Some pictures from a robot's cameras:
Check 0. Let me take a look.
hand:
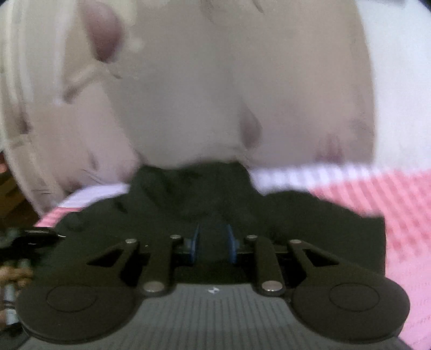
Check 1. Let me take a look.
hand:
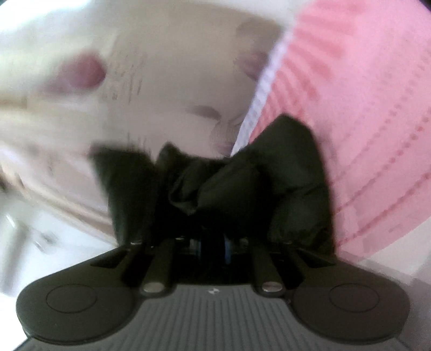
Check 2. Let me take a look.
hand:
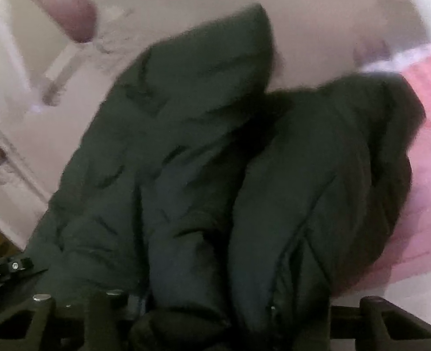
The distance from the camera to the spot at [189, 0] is 46 cm.
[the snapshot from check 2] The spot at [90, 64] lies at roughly 62 cm from the camera.
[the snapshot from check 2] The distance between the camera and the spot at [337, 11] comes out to 39 cm.
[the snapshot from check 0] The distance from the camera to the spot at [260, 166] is 36 cm.
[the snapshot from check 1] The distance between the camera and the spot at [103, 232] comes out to 122 cm.
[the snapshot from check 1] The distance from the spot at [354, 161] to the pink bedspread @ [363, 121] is 2 cm.
